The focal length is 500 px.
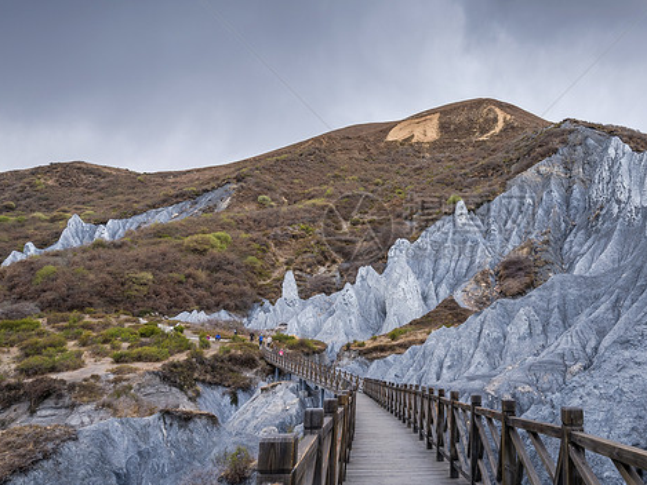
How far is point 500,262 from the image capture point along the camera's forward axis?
44561 mm

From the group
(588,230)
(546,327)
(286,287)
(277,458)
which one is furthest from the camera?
(286,287)

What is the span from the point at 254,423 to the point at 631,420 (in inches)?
619

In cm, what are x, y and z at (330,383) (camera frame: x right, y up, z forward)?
(62, -732, 2677)

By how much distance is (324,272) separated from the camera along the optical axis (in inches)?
2592

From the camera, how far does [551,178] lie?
178 ft

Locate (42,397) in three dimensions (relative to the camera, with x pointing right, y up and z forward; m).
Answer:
(-9.69, -5.55, 20.85)

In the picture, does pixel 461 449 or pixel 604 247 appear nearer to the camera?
pixel 461 449

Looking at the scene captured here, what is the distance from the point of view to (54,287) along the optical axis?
43869 millimetres

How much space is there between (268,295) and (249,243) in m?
11.7

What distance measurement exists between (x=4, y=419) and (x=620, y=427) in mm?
19998

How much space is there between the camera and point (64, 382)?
21524 millimetres

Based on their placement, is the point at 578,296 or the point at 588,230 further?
the point at 588,230

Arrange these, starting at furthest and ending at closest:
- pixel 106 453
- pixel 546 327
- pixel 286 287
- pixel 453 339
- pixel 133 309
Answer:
pixel 286 287, pixel 133 309, pixel 453 339, pixel 546 327, pixel 106 453

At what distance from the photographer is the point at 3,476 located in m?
13.6

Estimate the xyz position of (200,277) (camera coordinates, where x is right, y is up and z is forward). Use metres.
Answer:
(-11.71, -3.54, 55.23)

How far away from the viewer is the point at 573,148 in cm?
5782

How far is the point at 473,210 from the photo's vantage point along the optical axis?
61093mm

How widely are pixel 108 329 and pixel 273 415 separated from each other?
15043 millimetres

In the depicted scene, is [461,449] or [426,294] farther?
[426,294]

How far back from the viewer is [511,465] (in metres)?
5.54

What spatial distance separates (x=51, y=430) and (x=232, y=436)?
18.4 feet

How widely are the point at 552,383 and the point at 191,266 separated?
47.0m
